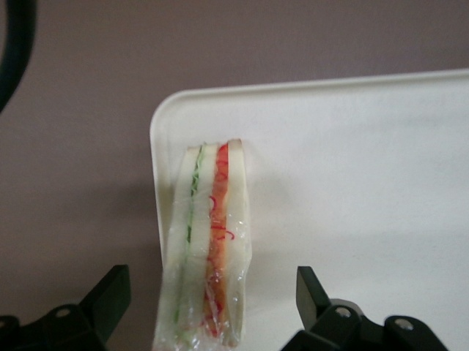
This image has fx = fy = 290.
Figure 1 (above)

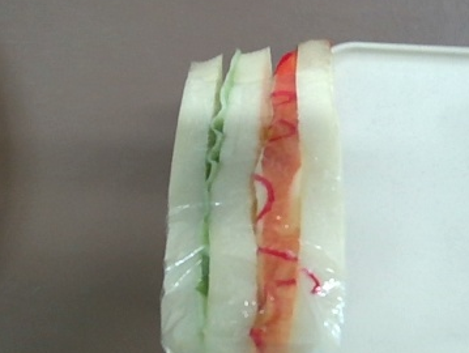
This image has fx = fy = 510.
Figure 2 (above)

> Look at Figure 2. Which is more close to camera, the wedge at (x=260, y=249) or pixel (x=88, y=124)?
The wedge at (x=260, y=249).
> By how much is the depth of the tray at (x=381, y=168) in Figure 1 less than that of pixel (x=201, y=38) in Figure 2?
0.111 m.
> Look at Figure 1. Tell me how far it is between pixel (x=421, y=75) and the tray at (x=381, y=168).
~0.077 m.
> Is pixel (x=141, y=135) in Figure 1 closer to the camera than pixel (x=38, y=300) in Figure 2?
Yes.
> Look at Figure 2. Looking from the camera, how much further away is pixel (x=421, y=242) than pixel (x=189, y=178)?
~0.170 m.
